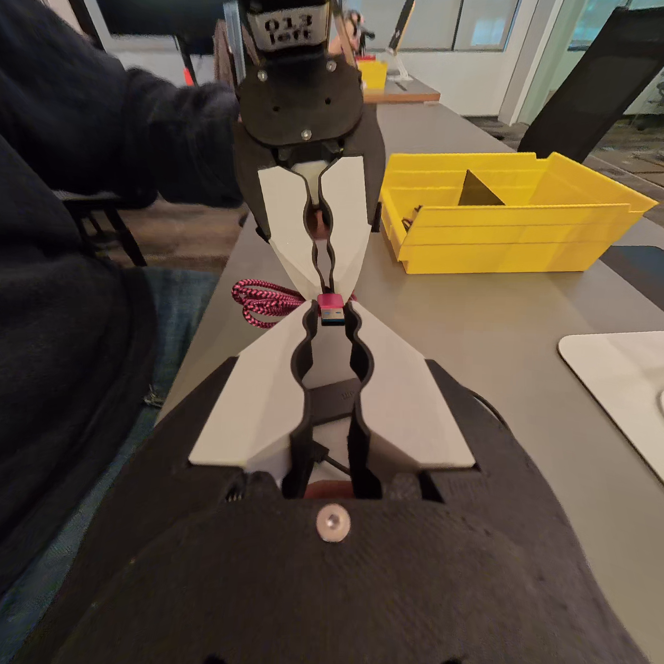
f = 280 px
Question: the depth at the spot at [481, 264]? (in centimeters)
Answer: 39.1cm

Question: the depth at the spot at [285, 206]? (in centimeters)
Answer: 16.5cm

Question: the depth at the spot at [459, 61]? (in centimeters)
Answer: 385.3cm

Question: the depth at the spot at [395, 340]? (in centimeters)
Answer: 10.5cm

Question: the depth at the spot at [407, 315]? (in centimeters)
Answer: 34.7cm

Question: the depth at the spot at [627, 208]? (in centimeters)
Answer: 32.7cm

